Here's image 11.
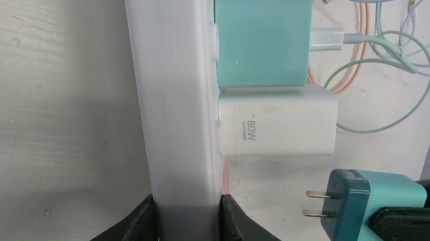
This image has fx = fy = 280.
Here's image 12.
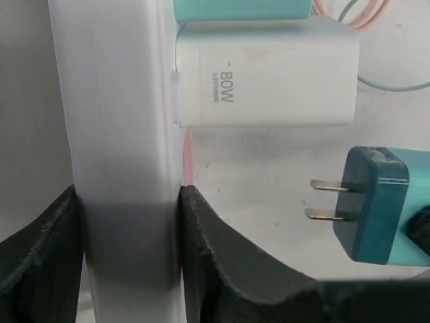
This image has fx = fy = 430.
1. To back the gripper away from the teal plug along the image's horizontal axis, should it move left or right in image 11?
left
